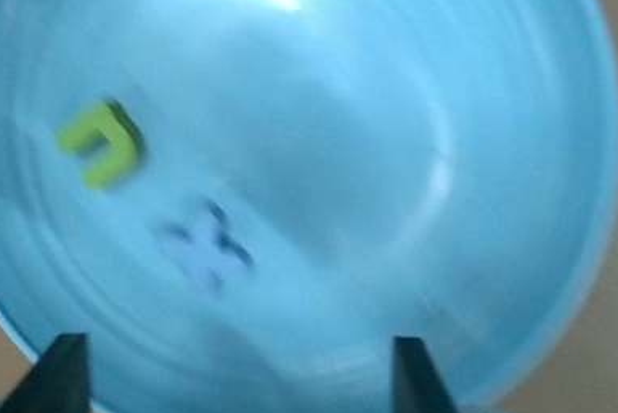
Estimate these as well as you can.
[request] Which of the blurred pale blue letter at (206,246) or the green letter at (124,145) survives longer if the picture is cropped upward from its bottom?
A) the blurred pale blue letter
B) the green letter
[reply] B
[request] If fog creeps into the image from the top edge, which of the blurred pale blue letter at (206,246) or the green letter at (124,145) is swallowed first?
A) the green letter
B) the blurred pale blue letter
[reply] A
